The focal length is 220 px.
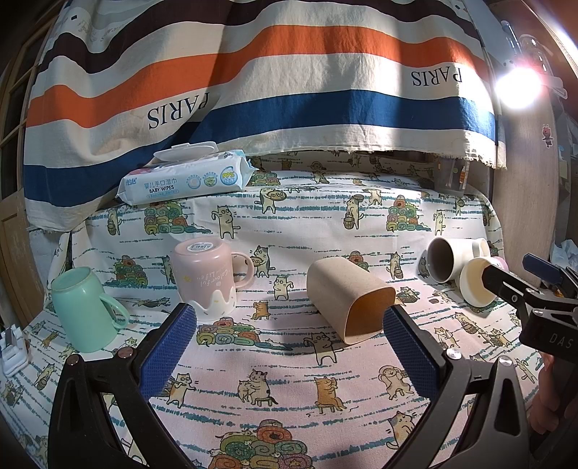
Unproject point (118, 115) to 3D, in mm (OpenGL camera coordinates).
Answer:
(-244, 180, -212)

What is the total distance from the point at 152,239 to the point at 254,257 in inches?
6.63

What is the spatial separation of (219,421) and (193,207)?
27.6 cm

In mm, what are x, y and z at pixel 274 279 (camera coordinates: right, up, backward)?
(-21, -61, -352)

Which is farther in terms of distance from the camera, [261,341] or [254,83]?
[254,83]

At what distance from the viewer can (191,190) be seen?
28.8 centimetres

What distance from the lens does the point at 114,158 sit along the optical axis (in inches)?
9.57

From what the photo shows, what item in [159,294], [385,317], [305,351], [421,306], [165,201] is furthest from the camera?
[159,294]

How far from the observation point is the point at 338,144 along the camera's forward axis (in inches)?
13.40

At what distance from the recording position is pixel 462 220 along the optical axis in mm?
372

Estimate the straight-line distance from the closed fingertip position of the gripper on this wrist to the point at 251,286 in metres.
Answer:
0.22

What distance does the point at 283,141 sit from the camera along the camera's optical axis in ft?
1.21

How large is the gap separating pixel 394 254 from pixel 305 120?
28.5 cm

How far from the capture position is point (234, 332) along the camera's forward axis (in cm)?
23.5

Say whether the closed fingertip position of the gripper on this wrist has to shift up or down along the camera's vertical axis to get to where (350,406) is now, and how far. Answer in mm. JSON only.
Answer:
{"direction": "down", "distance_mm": 108}

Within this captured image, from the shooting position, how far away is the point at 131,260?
311 mm

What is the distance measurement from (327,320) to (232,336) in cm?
11.5

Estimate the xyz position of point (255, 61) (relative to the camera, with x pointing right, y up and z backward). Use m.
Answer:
(-0.051, 0.288, -0.268)

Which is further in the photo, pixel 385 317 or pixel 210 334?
pixel 210 334

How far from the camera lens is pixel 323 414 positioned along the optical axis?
14.2 centimetres

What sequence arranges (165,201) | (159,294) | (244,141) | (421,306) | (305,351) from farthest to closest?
1. (244,141)
2. (159,294)
3. (165,201)
4. (421,306)
5. (305,351)

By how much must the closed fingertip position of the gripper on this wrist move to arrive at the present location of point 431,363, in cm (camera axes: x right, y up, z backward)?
(5.1, -0.9, 7.3)

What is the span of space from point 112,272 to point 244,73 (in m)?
0.42

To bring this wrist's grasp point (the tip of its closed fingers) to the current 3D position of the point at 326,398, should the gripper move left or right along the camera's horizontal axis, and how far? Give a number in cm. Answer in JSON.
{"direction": "right", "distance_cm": 3.5}

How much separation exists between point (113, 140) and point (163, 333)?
1.046ft

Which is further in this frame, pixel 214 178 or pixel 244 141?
pixel 244 141

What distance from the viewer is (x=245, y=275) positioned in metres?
0.34
